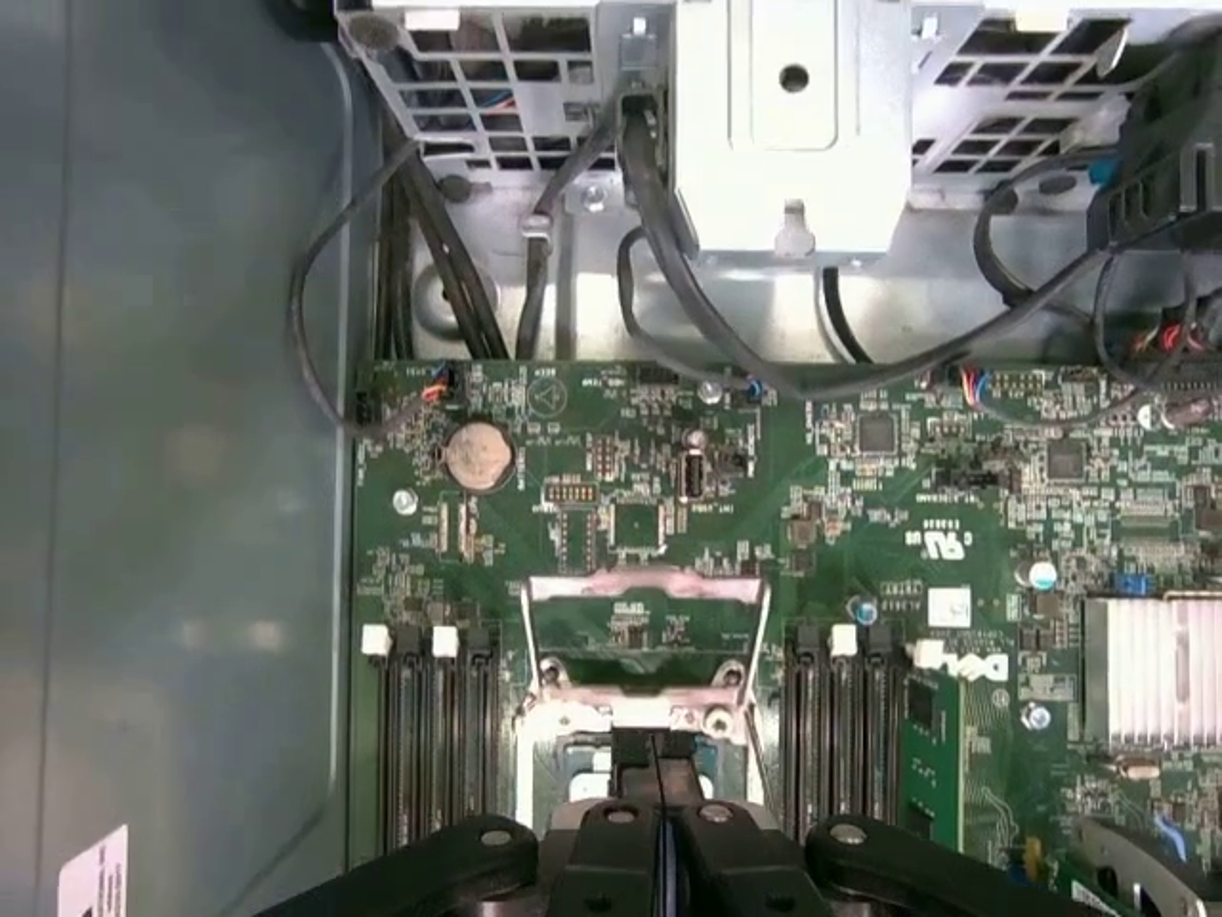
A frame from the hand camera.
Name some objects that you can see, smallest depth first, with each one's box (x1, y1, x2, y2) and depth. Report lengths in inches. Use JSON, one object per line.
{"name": "black cable", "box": [622, 115, 1106, 399], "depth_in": 6.6}
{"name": "black cable", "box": [516, 105, 615, 361], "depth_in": 8.3}
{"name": "silver heat sink", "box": [1083, 596, 1222, 749], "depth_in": 8.6}
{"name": "black cable", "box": [972, 147, 1115, 321], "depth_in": 8.7}
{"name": "black cable", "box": [288, 141, 424, 439], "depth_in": 8.7}
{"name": "black memory slot", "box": [884, 661, 907, 825], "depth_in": 8.8}
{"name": "black memory slot", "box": [831, 657, 865, 814], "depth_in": 9.0}
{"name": "black memory slot", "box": [783, 648, 819, 841], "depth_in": 9.0}
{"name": "black memory slot", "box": [861, 657, 892, 820], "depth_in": 9.0}
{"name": "black memory slot", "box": [403, 657, 433, 842], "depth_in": 9.1}
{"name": "black memory slot", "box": [428, 659, 456, 831], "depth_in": 9.1}
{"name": "black memory slot", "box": [460, 629, 500, 816], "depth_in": 9.1}
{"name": "green circuit board", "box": [349, 363, 1222, 871], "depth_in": 9.1}
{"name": "black memory slot", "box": [378, 657, 405, 852], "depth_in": 9.1}
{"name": "black cable", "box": [821, 267, 874, 365], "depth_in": 9.4}
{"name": "black cable", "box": [405, 155, 508, 359], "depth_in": 9.6}

